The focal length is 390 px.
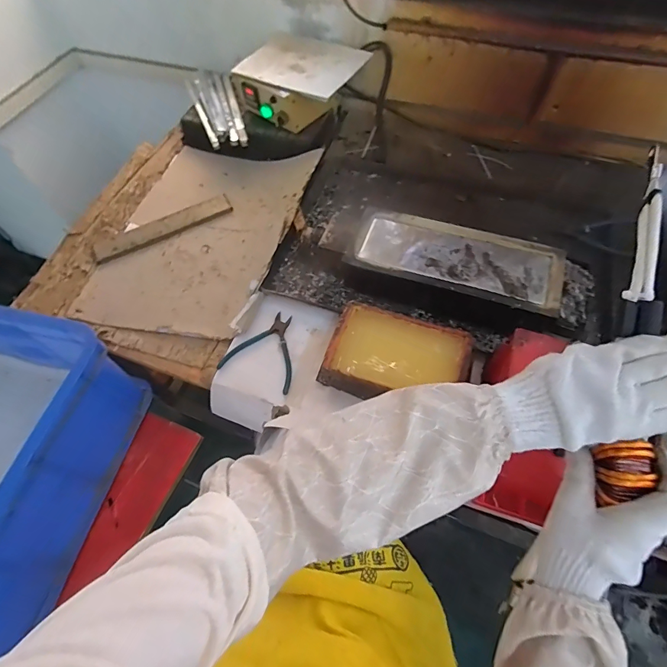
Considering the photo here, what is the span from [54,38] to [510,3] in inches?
46.79

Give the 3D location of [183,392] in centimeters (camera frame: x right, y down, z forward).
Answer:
(-50.4, 19.9, 130.1)

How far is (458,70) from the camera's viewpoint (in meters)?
0.877

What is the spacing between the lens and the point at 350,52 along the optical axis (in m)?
0.881

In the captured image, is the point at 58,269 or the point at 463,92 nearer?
the point at 58,269

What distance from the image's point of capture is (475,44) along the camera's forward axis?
0.830 meters

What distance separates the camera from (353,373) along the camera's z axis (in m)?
0.569

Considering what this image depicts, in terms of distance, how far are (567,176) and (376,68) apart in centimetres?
50.3

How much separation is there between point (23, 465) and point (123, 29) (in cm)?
127.0

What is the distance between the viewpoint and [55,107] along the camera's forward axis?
1.141 meters

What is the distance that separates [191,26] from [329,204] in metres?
0.619

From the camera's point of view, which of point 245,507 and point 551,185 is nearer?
point 245,507

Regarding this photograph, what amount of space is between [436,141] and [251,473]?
89.4 centimetres

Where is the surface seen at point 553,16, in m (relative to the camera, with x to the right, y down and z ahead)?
(0.419, -0.604, 0.741)

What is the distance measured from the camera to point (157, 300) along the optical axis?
0.751 m

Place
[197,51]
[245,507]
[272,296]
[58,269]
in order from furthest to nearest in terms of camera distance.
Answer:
[197,51] → [58,269] → [272,296] → [245,507]

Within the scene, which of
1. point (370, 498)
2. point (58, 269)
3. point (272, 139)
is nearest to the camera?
point (370, 498)

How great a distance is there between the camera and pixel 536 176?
0.864 metres

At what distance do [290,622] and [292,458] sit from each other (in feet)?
0.779

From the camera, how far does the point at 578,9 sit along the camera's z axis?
0.722 meters

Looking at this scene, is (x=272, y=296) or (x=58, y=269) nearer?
(x=272, y=296)

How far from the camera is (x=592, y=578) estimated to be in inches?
12.57

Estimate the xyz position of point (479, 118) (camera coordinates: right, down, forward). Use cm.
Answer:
(34.9, -51.5, 93.2)
